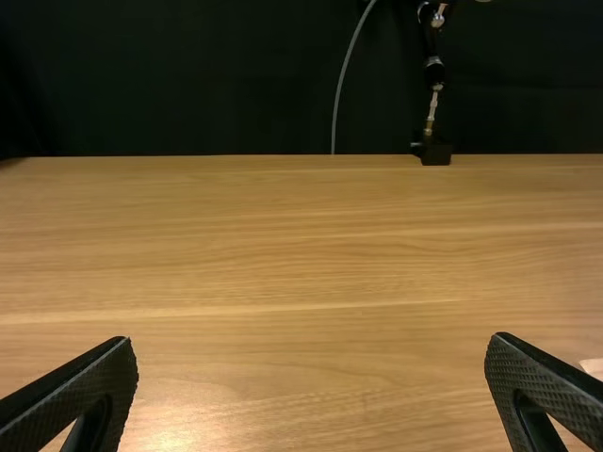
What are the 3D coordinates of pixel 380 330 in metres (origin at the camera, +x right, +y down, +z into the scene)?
(0.060, 0.085, 0.292)

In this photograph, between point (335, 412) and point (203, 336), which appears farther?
point (203, 336)

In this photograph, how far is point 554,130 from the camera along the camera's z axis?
0.745 meters

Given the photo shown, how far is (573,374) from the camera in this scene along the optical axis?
64mm

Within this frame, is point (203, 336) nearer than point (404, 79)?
Yes

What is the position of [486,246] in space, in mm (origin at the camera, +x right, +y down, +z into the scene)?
(197, 24, 397)

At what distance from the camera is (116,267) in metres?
0.349

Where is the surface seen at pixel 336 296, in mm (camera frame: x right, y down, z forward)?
(28, 63, 325)

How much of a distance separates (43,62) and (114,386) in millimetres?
706

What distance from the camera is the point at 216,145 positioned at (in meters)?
0.689

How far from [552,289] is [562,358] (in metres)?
0.086

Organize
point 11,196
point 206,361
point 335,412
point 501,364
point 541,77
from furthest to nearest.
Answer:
point 541,77
point 11,196
point 206,361
point 335,412
point 501,364

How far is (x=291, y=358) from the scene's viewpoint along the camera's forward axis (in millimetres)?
267

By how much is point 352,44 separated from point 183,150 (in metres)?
0.353

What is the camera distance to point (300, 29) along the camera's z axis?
1.976 ft

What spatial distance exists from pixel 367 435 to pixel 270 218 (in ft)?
0.861

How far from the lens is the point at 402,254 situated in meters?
0.381

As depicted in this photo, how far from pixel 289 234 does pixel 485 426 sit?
250 mm

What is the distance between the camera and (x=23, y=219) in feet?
1.365

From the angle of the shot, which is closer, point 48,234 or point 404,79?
point 48,234

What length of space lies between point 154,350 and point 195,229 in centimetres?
16.6

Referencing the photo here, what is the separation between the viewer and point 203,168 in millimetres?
553

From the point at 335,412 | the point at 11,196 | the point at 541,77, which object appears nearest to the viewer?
the point at 335,412
